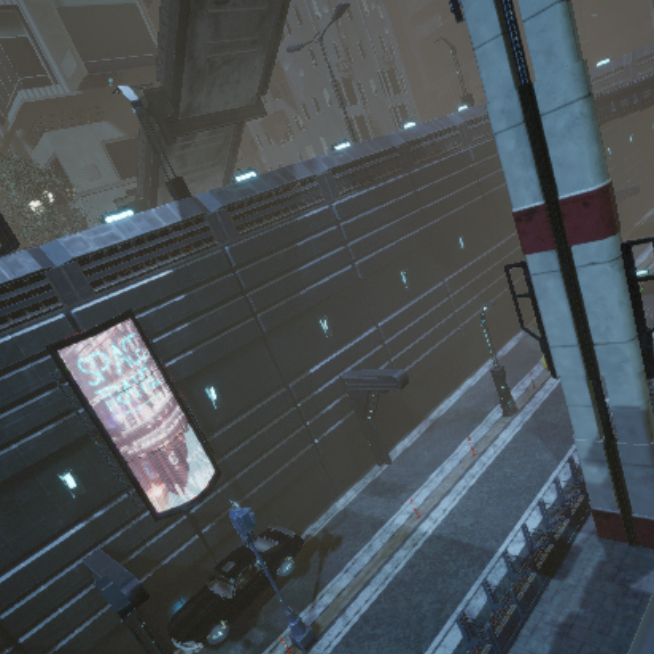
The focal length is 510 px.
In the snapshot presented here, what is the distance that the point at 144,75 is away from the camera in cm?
3815

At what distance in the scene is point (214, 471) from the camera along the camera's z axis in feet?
60.7

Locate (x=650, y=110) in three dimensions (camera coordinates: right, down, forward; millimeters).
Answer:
(32275, -21283, 51008)

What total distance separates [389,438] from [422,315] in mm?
6834

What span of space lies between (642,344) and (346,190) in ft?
53.6

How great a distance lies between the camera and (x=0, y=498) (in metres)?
15.1

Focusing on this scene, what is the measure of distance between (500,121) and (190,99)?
50.7 ft

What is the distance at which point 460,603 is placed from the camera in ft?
46.8

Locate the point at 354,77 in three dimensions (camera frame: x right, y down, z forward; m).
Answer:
(2.49, -20.57, 45.19)

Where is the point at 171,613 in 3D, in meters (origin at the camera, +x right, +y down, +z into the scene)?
(-5.54, 10.26, 17.61)

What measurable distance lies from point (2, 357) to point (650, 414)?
17816 millimetres

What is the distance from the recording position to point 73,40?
3455 centimetres

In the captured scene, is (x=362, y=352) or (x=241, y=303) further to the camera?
(x=362, y=352)

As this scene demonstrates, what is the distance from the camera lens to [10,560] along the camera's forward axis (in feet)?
49.3

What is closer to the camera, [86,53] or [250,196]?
[250,196]

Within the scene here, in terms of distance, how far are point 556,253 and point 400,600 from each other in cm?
1147

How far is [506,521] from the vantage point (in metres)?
16.8

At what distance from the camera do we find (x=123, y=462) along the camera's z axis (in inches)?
654

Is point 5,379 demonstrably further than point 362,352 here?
No

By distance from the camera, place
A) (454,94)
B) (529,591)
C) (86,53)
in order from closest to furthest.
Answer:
(529,591)
(86,53)
(454,94)

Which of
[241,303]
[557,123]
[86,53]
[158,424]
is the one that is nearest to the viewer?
[557,123]

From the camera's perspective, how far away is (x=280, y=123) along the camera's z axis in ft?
169

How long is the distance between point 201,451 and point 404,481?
8.93 metres
